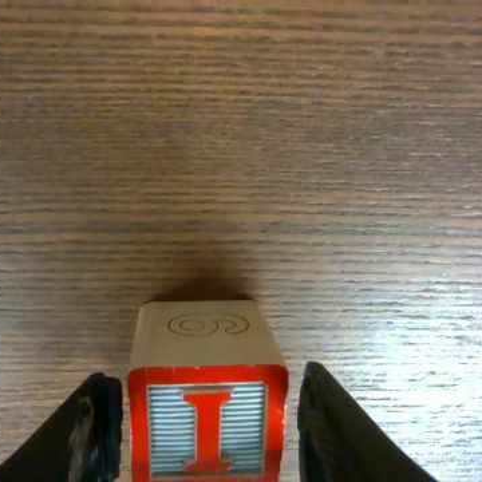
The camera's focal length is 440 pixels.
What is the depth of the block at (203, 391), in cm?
8.5
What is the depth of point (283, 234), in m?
0.106
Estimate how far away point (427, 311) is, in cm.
11.3
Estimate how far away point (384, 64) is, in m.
0.096
